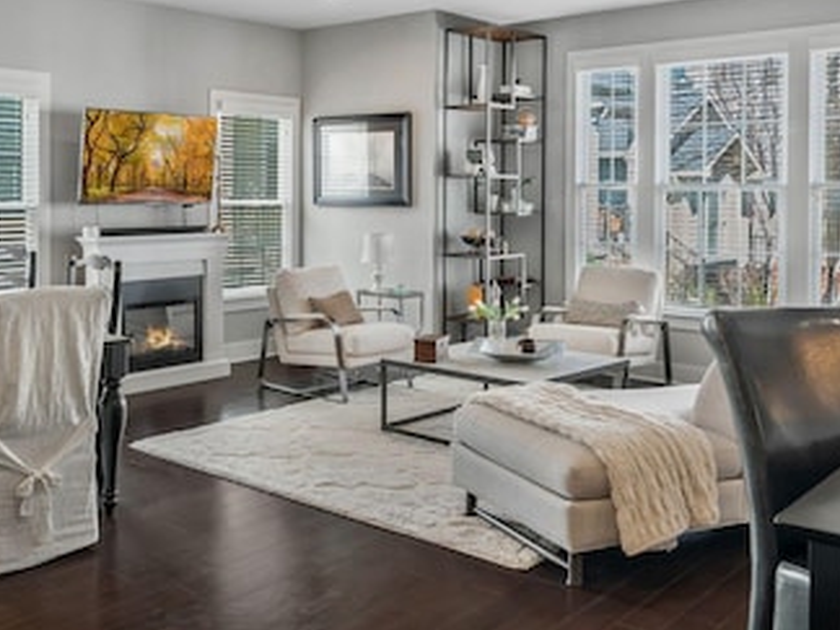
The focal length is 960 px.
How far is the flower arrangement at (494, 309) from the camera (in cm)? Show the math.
Opposite edges: (466, 309), (529, 307)
Actual size ~ 36.1 cm
Size in pixels = sqrt((529 - 466)**2 + (309 - 307)**2) = 63 px
Distance = focal length * actual size / size in pixels = 960 * 36.1 / 63 = 550.1 cm
